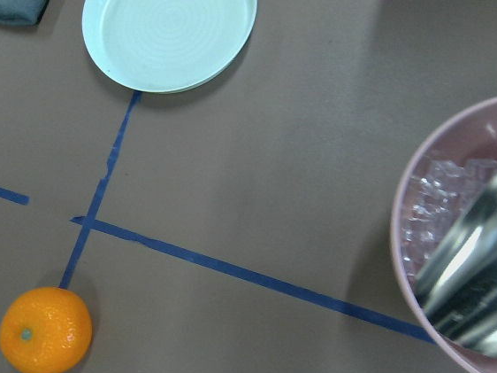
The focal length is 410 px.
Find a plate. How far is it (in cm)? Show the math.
Pixel: (156, 46)
Edge pixels: (87, 46), (242, 46)
Size in the image = 242 - 87 = 155 px
Physical size: about 16.4 cm
Distance = focal length * physical size / size in the image = 410 * 16.4 / 155 = 43.4 cm
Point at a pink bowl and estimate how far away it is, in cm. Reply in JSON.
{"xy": [475, 133], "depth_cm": 29.8}
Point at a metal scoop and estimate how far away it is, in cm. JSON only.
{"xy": [462, 283], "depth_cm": 28.2}
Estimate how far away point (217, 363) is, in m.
0.364
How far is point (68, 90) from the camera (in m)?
0.441
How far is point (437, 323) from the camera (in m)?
0.289
